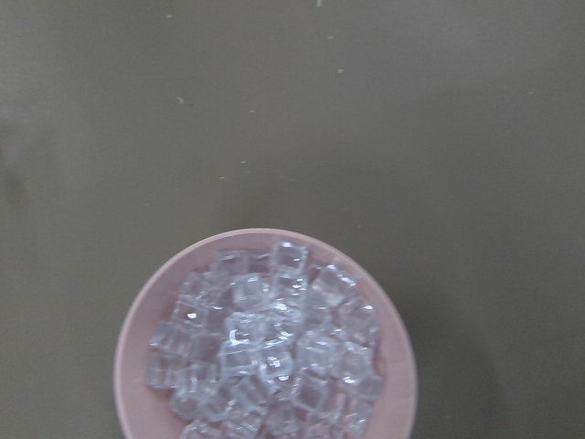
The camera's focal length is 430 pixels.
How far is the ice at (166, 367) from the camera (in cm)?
34.1
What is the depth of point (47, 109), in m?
0.410
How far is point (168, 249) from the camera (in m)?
0.390
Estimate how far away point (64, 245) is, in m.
0.395
